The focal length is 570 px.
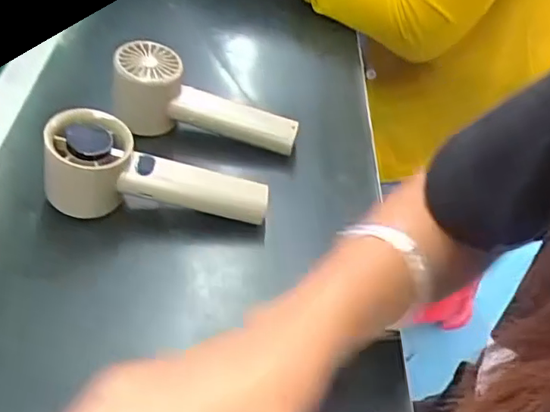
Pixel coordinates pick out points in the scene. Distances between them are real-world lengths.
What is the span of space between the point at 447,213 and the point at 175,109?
0.243 metres

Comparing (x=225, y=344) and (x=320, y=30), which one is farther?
(x=320, y=30)

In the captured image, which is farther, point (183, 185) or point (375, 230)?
point (183, 185)

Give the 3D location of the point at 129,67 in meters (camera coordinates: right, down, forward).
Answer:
(-0.116, -0.111, 0.451)

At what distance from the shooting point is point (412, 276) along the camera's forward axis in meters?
0.308

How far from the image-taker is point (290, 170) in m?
0.477

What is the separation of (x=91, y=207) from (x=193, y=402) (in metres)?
0.215

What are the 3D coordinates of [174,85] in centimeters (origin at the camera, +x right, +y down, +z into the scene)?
(-8.2, -9.9, 46.2)

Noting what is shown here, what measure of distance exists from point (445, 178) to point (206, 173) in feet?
0.563

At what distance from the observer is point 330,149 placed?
0.782 meters

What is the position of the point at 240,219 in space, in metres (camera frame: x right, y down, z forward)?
(-0.026, 0.010, 0.422)

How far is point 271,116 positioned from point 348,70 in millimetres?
243

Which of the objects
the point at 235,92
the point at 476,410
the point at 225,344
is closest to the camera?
the point at 476,410

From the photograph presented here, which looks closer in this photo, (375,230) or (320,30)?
(375,230)

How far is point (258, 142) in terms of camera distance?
1.571ft

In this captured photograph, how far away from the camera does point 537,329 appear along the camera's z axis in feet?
0.679

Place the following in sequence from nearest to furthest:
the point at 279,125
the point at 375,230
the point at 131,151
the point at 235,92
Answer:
the point at 375,230 → the point at 131,151 → the point at 279,125 → the point at 235,92

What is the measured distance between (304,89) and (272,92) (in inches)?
1.60

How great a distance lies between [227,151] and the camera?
48.4cm

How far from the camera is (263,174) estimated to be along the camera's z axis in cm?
48.0

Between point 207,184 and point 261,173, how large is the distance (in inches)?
3.08

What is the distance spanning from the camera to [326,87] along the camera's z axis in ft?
2.299

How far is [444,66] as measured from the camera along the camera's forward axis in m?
0.620
